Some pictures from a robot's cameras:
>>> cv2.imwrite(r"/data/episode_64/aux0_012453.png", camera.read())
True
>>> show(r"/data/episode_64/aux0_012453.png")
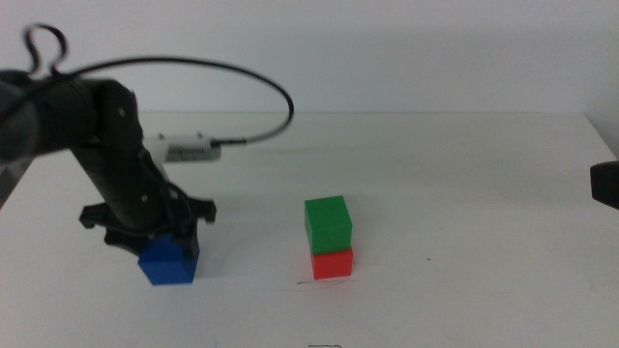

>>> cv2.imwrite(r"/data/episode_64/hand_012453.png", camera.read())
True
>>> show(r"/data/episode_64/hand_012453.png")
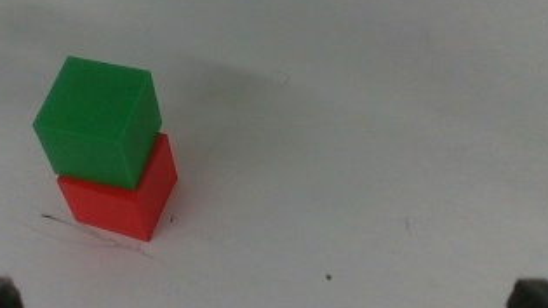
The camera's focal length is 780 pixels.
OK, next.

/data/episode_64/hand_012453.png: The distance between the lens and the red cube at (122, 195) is 44.1 cm.
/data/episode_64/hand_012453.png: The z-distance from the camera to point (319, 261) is 47.0 cm.
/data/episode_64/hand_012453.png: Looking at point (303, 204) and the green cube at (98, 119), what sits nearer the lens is the green cube at (98, 119).
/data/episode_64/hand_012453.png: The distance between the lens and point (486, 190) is 49.7 cm.
